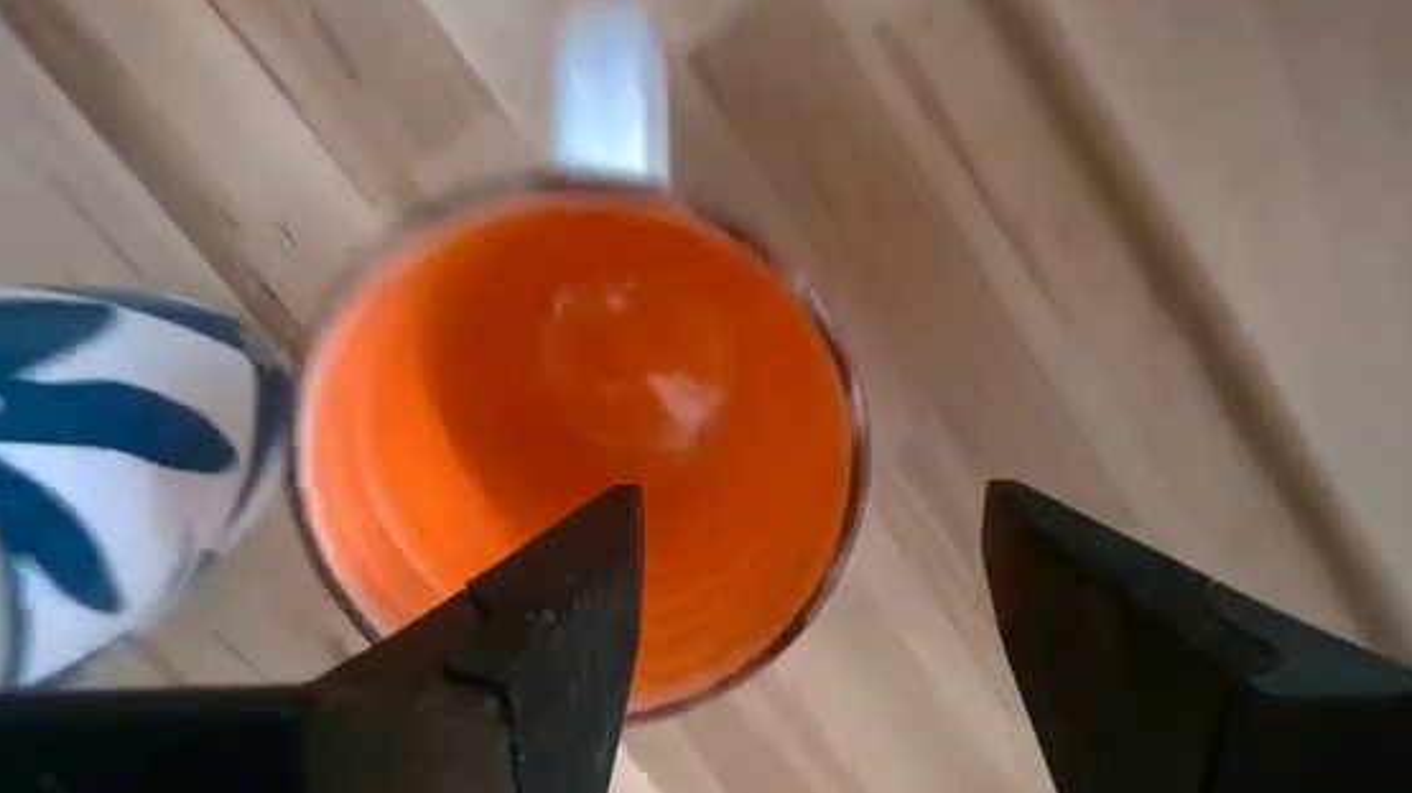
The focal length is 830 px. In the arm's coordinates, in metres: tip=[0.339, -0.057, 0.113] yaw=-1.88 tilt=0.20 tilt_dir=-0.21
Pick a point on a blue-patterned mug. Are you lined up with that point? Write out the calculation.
Blue-patterned mug: at (103, 399)
Where the gripper would land: (790, 372)
Gap right in the image ≈ -0.129 m
Gap up in the image ≈ 0.007 m (as if seen from straight overhead; perspective puts the point's pixel below the landing spot)
Image right, in the arm's axes = (cos(yaw), sin(yaw)) = (cos(-1.88), sin(-1.88)) = (-0.304, -0.953)
Image up, in the arm's axes = (-sin(yaw), cos(yaw)) = (0.953, -0.304)
Move = gap right × image right + gap up × image up = -0.129 × (-0.304, -0.953) + 0.007 × (0.953, -0.304) = (0.046, 0.121) m
Target = tip + move = (0.339, -0.057) + (0.046, 0.121) = (0.385, 0.064) m
Distance to move = √(0.046² + 0.121²) = 0.129 m
Lined up (within 0.02 m)? 0.129 ≥ 0.02, so no
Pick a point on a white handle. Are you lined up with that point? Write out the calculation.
White handle: at (612, 65)
Where the gripper would land: (790, 372)
Gap right in the image ≈ -0.048 m
Gap up in the image ≈ 0.080 m
Image right, in the arm's axes = (cos(yaw), sin(yaw)) = (cos(-1.88), sin(-1.88)) = (-0.304, -0.953)
Image up, in the arm's axes = (-sin(yaw), cos(yaw)) = (0.953, -0.304)
Move = gap right × image right + gap up × image up = -0.048 × (-0.304, -0.953) + 0.080 × (0.953, -0.304) = (0.091, 0.021) m
Target = tip + move = (0.339, -0.057) + (0.091, 0.021) = (0.430, -0.036) m
Distance to move = √(0.091² + 0.021²) = 0.093 m
Lined up (within 0.02 m)? 0.093 ≥ 0.02, so no
